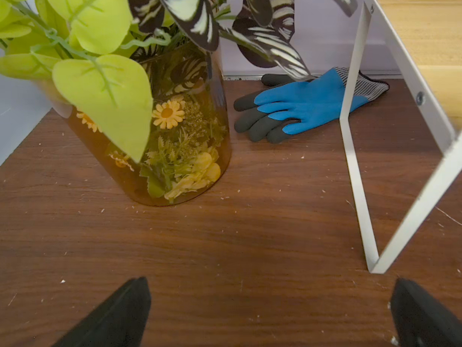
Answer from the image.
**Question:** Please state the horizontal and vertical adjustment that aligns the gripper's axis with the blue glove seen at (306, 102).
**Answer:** right 5.9 cm, down 3.1 cm

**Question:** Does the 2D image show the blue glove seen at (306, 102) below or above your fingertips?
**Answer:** above

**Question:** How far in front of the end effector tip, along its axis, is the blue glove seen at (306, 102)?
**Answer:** 27.8 cm

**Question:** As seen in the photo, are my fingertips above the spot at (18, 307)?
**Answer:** yes

